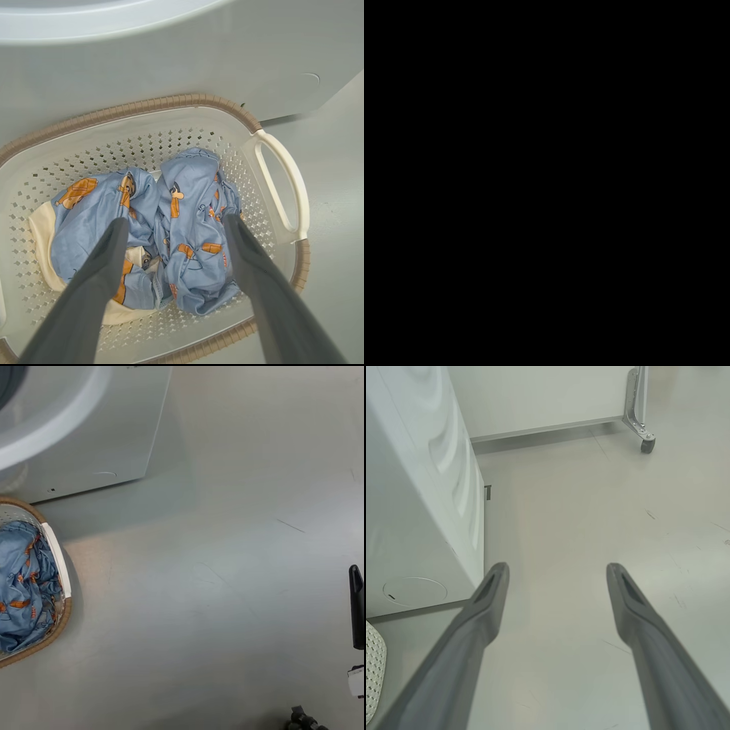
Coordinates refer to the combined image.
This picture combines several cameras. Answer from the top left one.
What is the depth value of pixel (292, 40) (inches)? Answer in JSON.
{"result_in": 8.8}
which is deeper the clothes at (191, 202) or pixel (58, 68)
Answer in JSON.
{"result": "clothes at (191, 202)"}
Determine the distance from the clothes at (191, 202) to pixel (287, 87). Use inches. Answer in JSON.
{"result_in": 7.1}
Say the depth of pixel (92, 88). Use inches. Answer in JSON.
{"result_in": 8.1}
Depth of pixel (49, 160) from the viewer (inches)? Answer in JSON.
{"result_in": 9.8}
